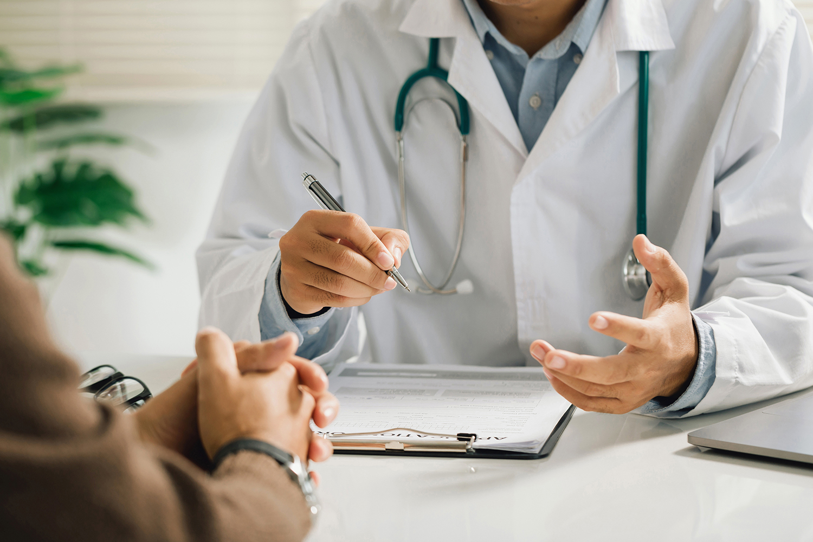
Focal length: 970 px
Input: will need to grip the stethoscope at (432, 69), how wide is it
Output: roughly 244 millimeters
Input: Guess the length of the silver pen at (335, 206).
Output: roughly 138 millimeters
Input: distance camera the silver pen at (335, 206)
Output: roughly 837 millimeters
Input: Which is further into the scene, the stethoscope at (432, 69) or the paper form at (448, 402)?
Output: the stethoscope
